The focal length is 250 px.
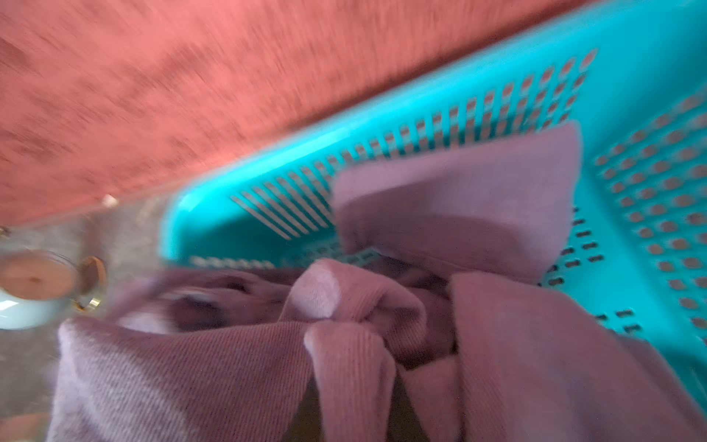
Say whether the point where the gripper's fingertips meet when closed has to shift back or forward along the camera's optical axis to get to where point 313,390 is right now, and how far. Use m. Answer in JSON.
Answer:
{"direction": "back", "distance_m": 0.028}

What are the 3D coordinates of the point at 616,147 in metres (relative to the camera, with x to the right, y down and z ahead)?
(0.197, -0.046, 0.183)

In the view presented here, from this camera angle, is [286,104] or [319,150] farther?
[286,104]

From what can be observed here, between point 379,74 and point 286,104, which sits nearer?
point 379,74

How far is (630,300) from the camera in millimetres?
170

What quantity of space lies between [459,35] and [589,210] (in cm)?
16.9

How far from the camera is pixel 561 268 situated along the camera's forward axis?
0.187 metres

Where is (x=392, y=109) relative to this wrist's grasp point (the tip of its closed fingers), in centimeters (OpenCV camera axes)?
(2.6, -10.7, 4.8)

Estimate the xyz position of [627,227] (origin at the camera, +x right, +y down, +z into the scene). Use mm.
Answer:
(200, 9, 179)

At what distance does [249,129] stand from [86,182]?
31.1 centimetres

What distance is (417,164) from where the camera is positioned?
0.160m

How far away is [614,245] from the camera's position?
180mm

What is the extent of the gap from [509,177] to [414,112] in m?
0.068

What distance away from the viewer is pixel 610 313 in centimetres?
17.2

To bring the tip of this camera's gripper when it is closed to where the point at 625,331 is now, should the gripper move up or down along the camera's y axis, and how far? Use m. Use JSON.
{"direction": "down", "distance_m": 0.023}

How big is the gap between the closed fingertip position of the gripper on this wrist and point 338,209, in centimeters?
10.2

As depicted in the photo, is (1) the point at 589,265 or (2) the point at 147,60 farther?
(2) the point at 147,60

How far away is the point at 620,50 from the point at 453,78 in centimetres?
8.7

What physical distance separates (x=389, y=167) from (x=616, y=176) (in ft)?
0.567

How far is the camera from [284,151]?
15.9cm

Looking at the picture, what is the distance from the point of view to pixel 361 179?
0.561 ft

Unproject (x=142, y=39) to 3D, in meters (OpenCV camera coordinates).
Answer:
(-0.161, -0.128, 0.194)

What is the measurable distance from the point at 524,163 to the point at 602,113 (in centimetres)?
8.7

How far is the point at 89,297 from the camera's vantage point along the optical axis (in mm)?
364

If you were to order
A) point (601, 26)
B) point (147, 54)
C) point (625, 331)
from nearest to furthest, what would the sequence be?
point (601, 26) < point (625, 331) < point (147, 54)

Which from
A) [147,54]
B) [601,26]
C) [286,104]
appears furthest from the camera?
[286,104]

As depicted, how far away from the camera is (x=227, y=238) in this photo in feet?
0.698
